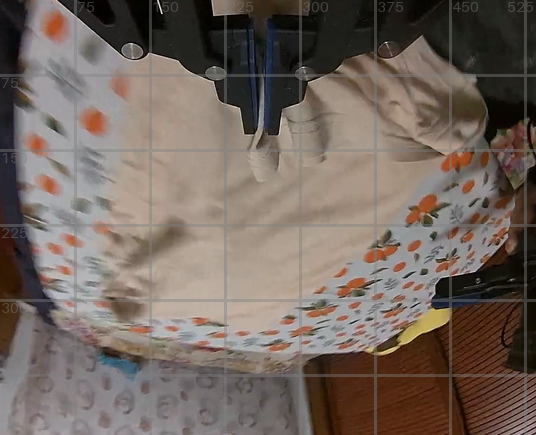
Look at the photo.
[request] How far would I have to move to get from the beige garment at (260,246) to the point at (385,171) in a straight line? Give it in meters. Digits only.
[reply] 0.109
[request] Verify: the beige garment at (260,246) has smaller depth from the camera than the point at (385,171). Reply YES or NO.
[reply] NO.
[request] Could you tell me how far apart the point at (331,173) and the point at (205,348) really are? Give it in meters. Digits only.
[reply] 1.157
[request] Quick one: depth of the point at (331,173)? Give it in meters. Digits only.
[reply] 0.170
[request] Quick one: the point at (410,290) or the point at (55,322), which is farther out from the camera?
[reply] point at (55,322)
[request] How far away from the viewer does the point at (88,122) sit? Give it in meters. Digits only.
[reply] 0.127
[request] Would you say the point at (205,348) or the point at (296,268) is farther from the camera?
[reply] point at (205,348)
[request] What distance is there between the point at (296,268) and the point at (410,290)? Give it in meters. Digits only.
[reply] 0.192
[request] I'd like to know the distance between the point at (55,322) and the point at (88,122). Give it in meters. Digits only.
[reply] 1.347
